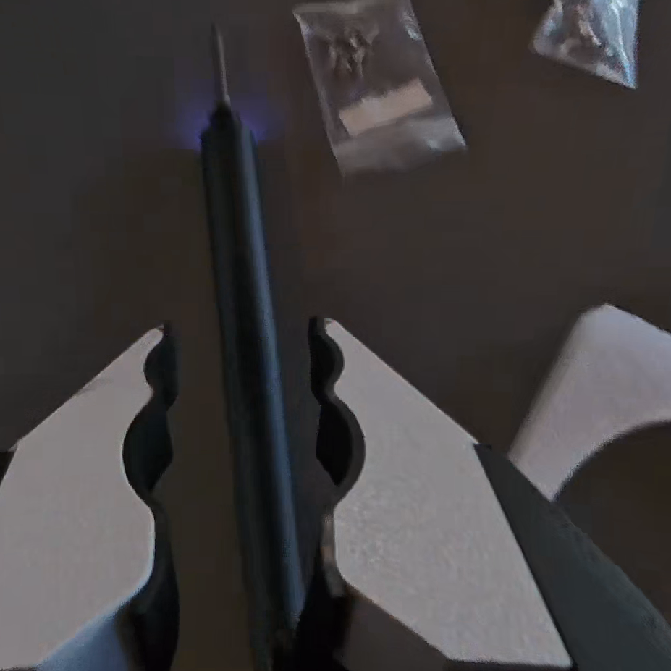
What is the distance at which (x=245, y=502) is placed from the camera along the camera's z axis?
15.2 cm

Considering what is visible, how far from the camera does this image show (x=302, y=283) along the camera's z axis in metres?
0.18

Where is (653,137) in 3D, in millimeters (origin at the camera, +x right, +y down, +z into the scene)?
(101, -62, 213)

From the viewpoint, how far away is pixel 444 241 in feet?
0.63

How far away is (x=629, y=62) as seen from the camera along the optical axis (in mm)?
215

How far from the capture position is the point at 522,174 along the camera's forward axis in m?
0.20

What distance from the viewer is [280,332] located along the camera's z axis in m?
0.17

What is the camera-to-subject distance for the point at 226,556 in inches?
6.09

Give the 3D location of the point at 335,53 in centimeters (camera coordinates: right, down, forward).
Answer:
(-0.2, -9.1, 20.1)

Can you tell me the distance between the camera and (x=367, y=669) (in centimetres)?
7.0

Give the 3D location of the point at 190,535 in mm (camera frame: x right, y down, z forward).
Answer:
(-41, 56, 154)

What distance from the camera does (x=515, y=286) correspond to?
191 mm
